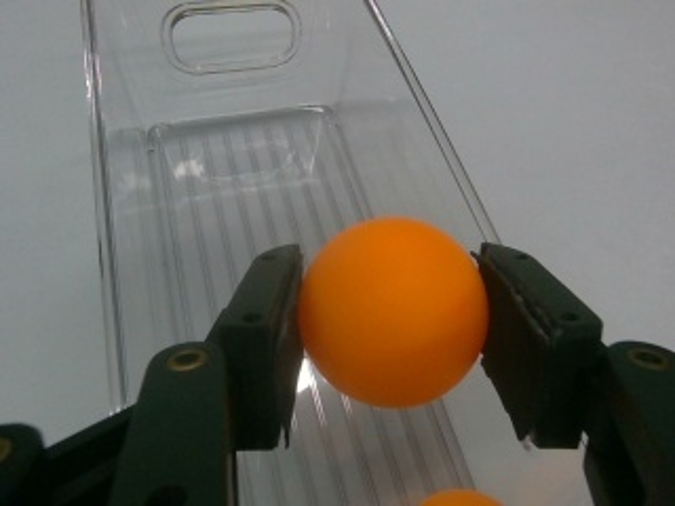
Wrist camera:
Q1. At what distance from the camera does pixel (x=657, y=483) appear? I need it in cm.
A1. 5.0cm

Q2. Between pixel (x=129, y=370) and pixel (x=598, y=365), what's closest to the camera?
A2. pixel (x=598, y=365)

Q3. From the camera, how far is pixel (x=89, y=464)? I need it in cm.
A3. 6.3cm

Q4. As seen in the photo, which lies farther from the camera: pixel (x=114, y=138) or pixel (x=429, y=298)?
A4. pixel (x=114, y=138)

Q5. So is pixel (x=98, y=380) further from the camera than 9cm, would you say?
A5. yes

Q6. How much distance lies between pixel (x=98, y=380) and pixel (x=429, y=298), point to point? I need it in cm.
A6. 14.2cm

